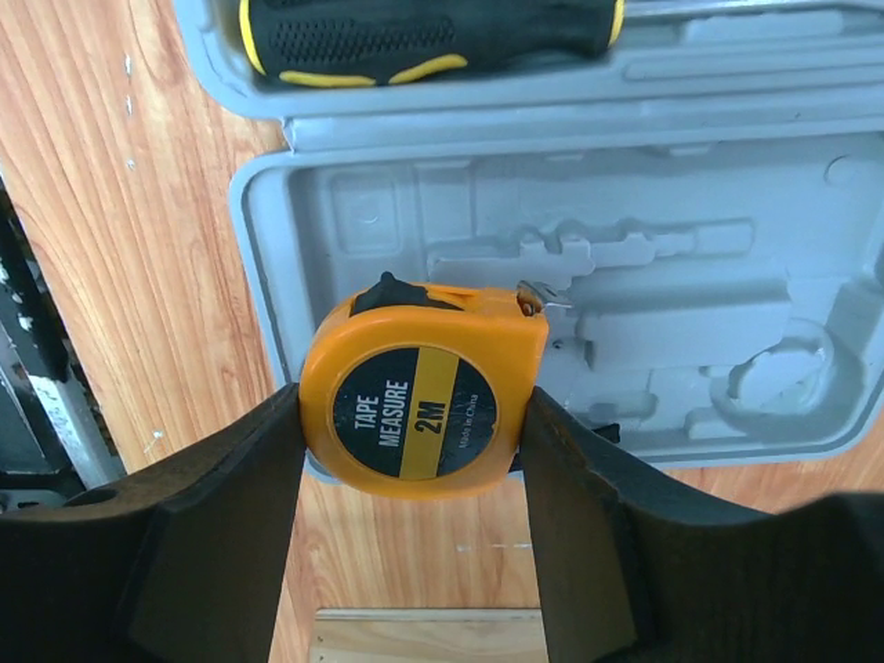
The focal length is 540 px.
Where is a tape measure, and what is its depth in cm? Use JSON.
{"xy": [419, 376], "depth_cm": 12.5}
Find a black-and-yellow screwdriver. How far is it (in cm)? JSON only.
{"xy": [301, 42], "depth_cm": 11.6}
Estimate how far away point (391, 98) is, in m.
0.129
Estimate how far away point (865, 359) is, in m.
0.175
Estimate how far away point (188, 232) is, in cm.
16.8
